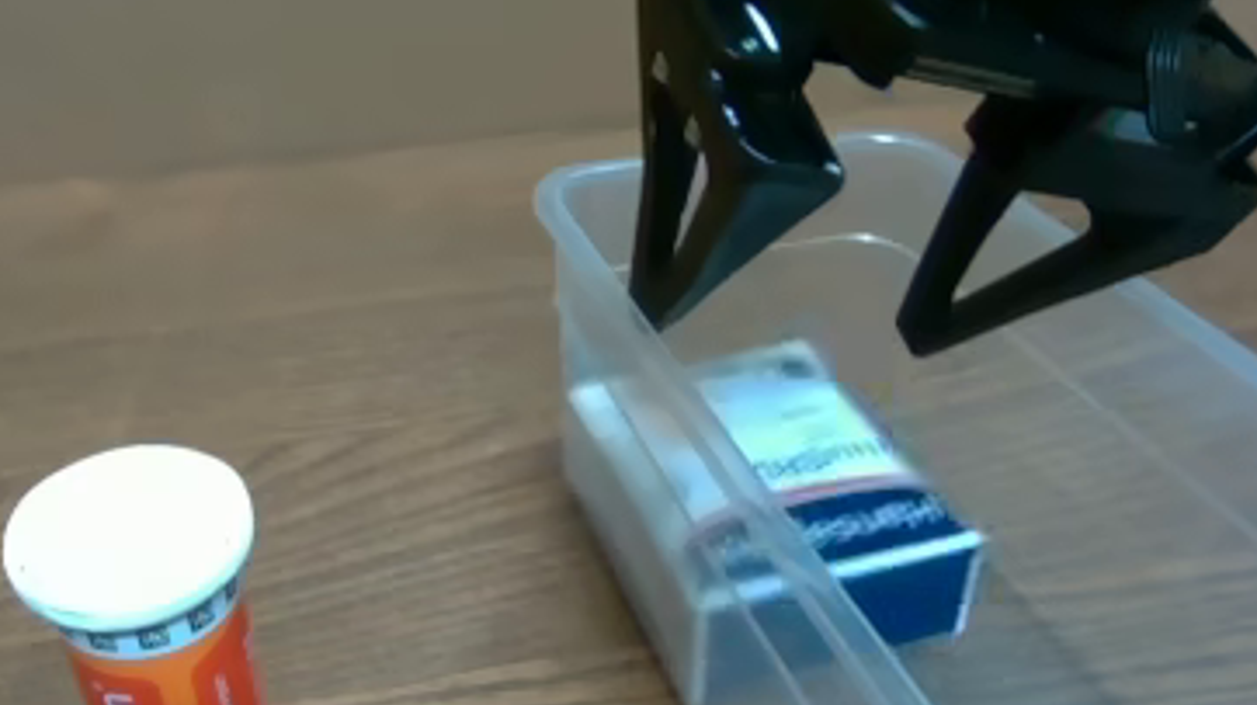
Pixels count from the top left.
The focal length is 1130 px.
In this image, is the white cap narrower than 6.5 centimetres? (yes/no)
Yes.
Looking at this photo, is the white cap or the small blue-and-white carton farther from where the picture was taken?
The small blue-and-white carton.
